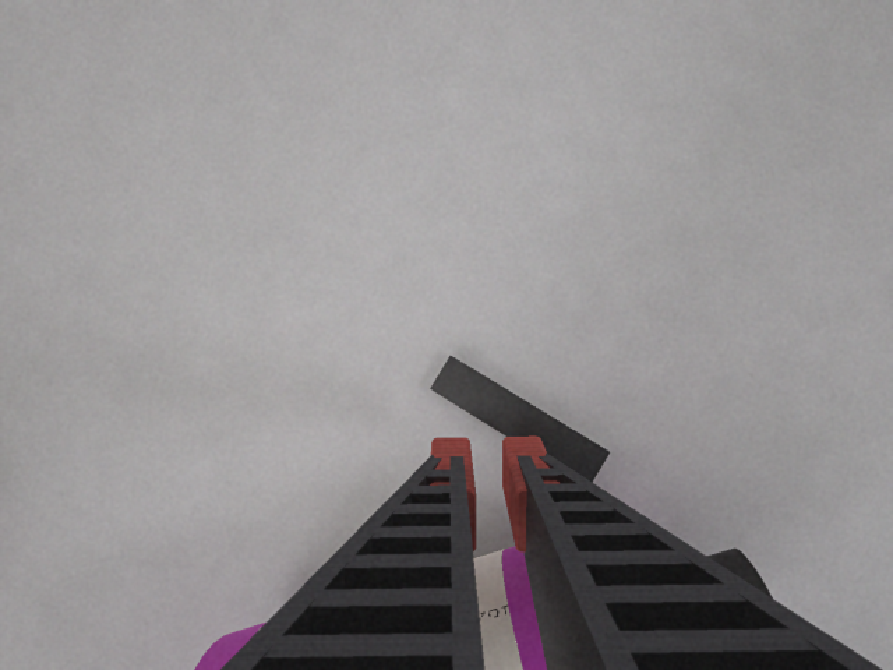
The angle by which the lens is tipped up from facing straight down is 9°.
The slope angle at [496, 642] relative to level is 39°.
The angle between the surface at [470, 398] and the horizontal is 0°.
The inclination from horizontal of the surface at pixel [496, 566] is 80°.
